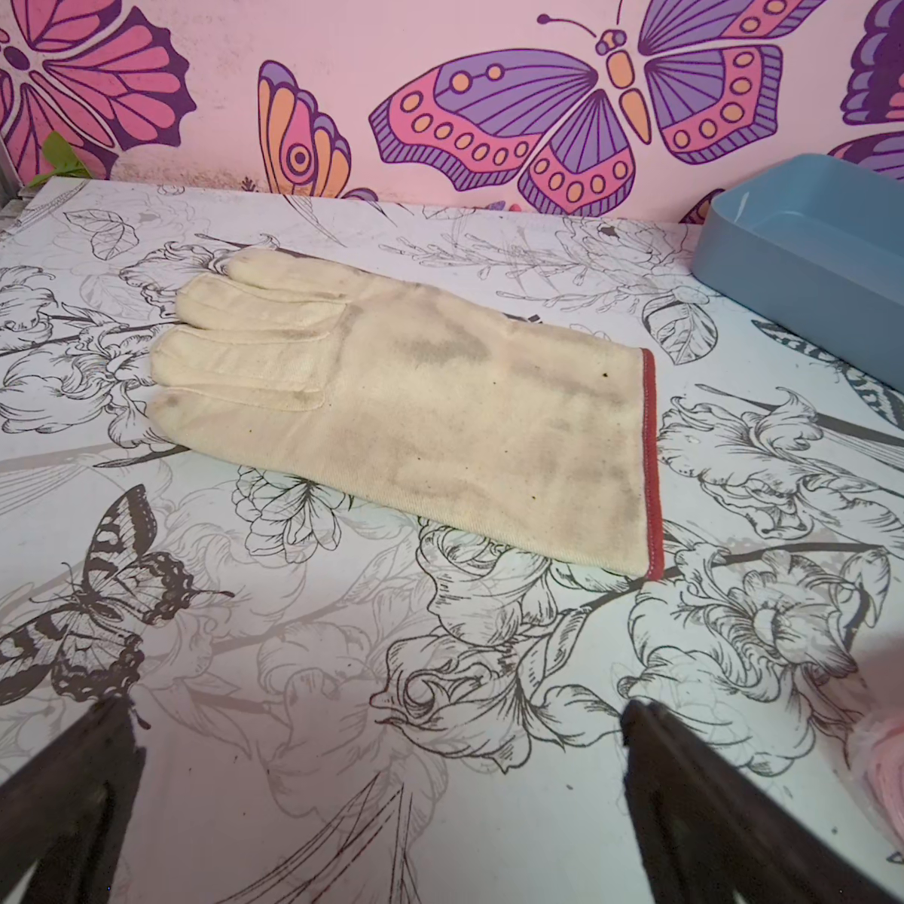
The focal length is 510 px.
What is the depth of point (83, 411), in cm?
23.4
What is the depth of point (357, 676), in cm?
17.0
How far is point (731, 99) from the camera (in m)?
0.364
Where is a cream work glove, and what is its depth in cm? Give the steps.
Pixel: (334, 374)
Endpoints: (173, 327), (655, 471)
Apparent span = √((655 - 173)² + (471 - 327)²) = 503 px
Physical span ≈ 23.3 cm
Distance = focal length × physical span / apparent span = 510 × 23.3 / 503 = 23.6 cm
